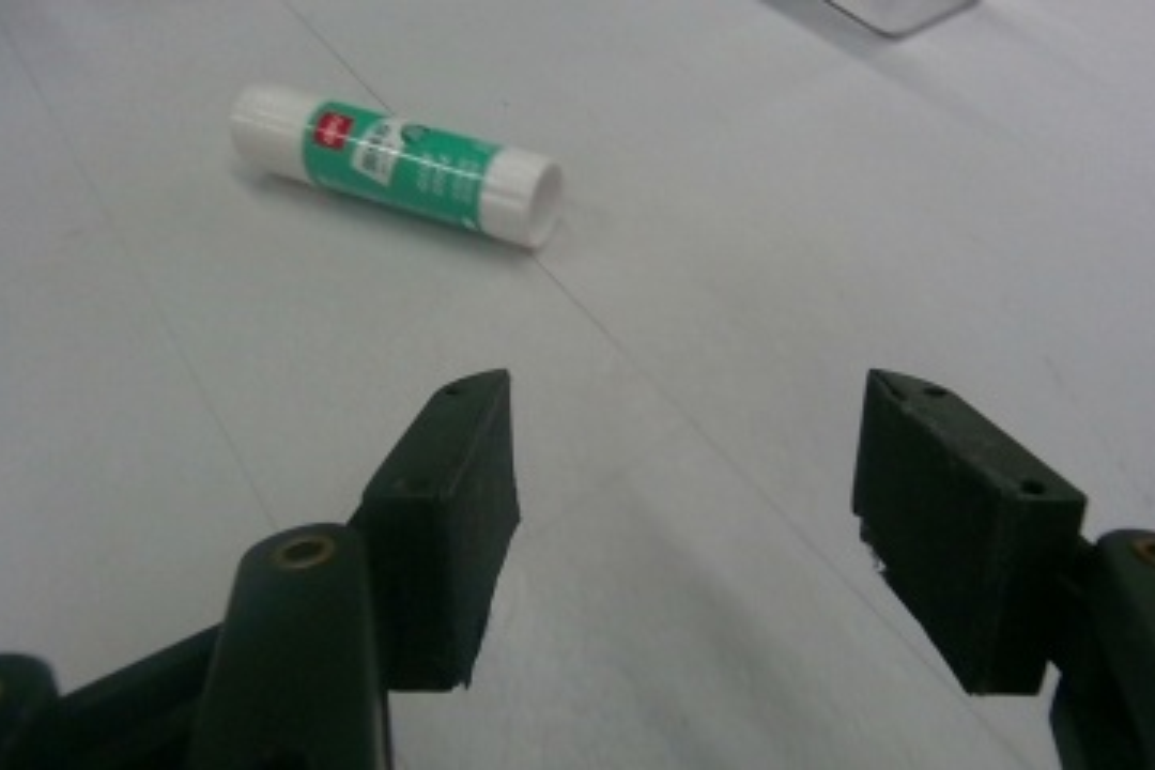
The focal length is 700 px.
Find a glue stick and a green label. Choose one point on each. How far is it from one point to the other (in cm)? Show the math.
Glue stick: pixel (466, 184), depth ~ 18.6 cm
Green label: pixel (383, 158), depth ~ 19.1 cm
Difference across the image ~ 2.5 cm
Depth difference = 19.1 - 18.6 = 0.5 cm
Straight-line distance = sqrt(difference across the image**2 + depth difference**2) = sqrt(2.5**2 + 0.5**2) = 2.5 cm
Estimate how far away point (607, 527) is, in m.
0.157
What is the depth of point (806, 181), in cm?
22.1
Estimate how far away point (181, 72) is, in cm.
24.8
